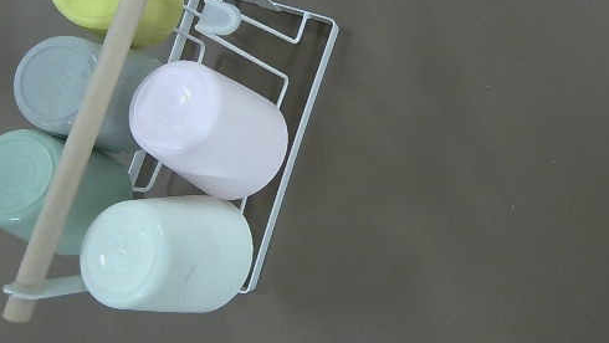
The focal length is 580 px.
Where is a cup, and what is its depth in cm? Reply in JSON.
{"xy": [165, 254], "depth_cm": 30.9}
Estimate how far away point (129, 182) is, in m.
0.416
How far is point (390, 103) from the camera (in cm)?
46.6
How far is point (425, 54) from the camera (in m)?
0.468
